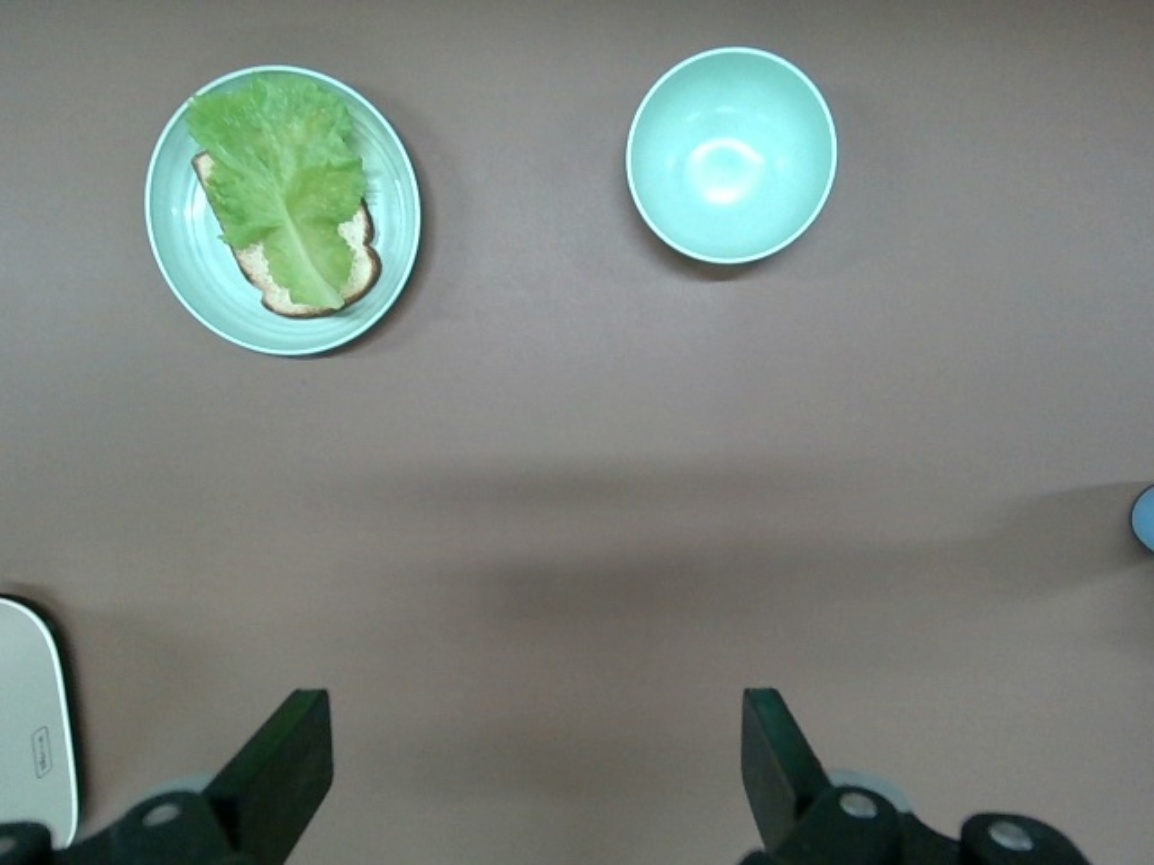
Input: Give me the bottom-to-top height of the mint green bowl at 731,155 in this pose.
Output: Roughly 5.0 cm.
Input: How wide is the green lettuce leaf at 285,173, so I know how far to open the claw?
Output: Roughly 11.2 cm.
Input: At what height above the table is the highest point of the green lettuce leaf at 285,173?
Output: Roughly 4.0 cm.
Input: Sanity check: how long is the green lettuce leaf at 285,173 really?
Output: Roughly 16.2 cm.
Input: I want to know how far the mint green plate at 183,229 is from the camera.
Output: Roughly 51.0 cm.
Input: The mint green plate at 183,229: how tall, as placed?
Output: Roughly 2.1 cm.
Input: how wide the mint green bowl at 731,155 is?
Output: Roughly 13.5 cm.
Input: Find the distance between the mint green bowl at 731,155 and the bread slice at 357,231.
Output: Roughly 27.2 cm.
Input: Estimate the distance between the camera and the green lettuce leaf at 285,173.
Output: Roughly 48.2 cm.
